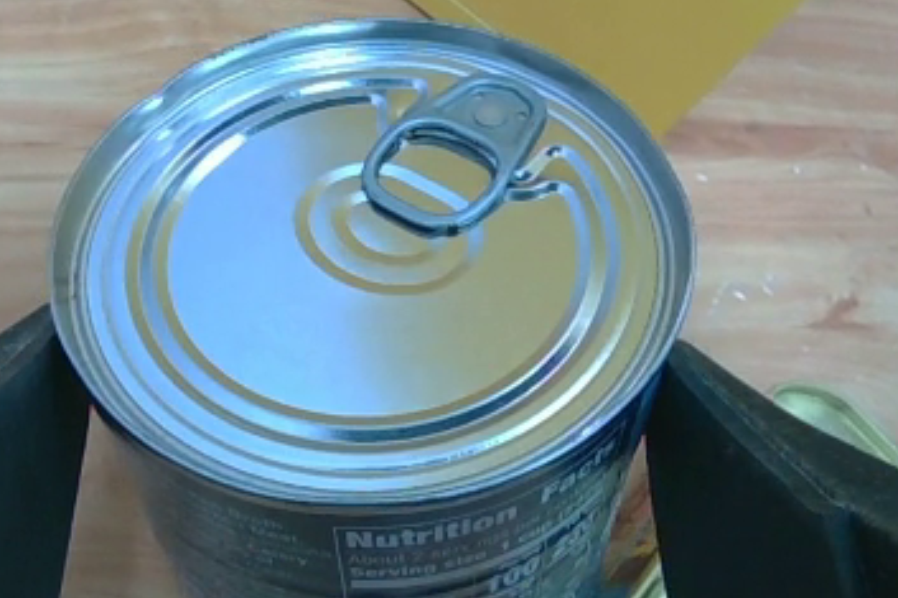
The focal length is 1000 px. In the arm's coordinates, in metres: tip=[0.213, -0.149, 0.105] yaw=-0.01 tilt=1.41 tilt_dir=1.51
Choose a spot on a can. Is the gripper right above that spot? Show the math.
Can: at (375, 265)
Spot straight below the gripper: (377, 354)
Error right in the image ≈ -0.008 m
Error up in the image ≈ 0.001 m
Image right, in the arm's axes = (cos(yaw), sin(yaw)) = (cos(-0.01), sin(-0.01)) = (1.000, -0.010)
Image up, in the arm's axes = (-sin(yaw), cos(yaw)) = (0.010, 1.000)
Move = error right * image right + error up * image up = -0.008 * (1.000, -0.010) + 0.001 * (0.010, 1.000) = (-0.008, 0.001) m
Target = tip + move = (0.213, -0.149) + (-0.008, 0.001) = (0.205, -0.148) m
Distance to move = sqrt((-0.008)^2 + 0.001^2) = 0.008 m
Lined up (within 0.02 m)? 0.008 < 0.02, so yes
